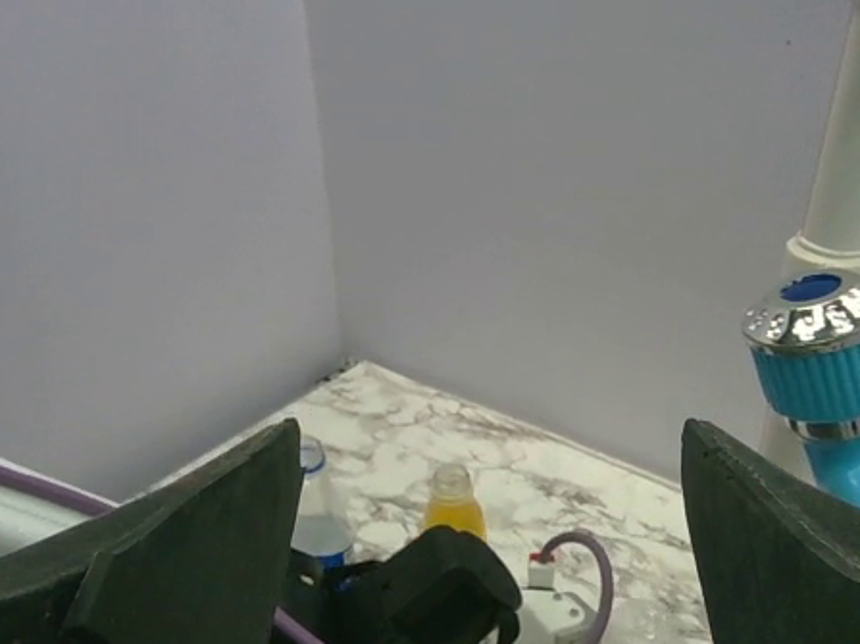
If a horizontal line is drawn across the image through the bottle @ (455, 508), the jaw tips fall above it.
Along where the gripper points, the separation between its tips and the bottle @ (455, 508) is 18.5 cm.
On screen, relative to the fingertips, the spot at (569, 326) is higher.
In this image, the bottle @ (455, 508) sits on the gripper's left.
